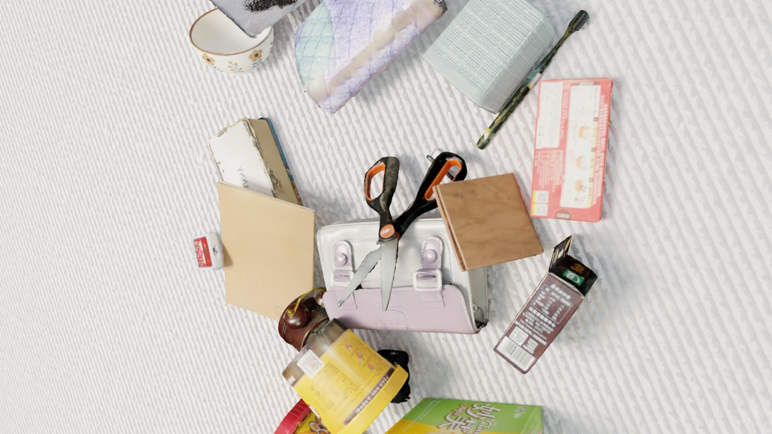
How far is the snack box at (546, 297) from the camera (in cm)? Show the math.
Edges: (571, 236), (498, 354)
Actual size across the view ≈ 14.8 cm
Size in the image = √((571 − 498)² + (354 − 236)²) = 139 px
Focal length ≈ 550 px
Depth = focal length × actual size ÷ size in the image = 550 × 14.8 ÷ 139 = 58.6 cm
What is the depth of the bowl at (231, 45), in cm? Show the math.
Edges: (189, 30), (268, 55)
Actual size across the view ≈ 11.7 cm
Size in the image = √((268 − 189)² + (55 − 30)²) = 83 px
Depth = focal length × actual size ÷ size in the image = 550 × 11.7 ÷ 83 = 77.5 cm
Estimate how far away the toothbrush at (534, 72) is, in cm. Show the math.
Edges: (586, 11), (477, 148)
Actual size across the view ≈ 19.8 cm
Size in the image = √((586 − 477)² + (148 − 11)²) = 175 px
Depth = focal length × actual size ÷ size in the image = 550 × 19.8 ÷ 175 = 62.2 cm
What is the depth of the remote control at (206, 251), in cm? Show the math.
Edges: (211, 232), (211, 269)
Actual size across the view ≈ 5.6 cm
Size in the image = 269 − 232 = 37 px
Depth = focal length × actual size ÷ size in the image = 550 × 5.6 ÷ 37 = 83.2 cm
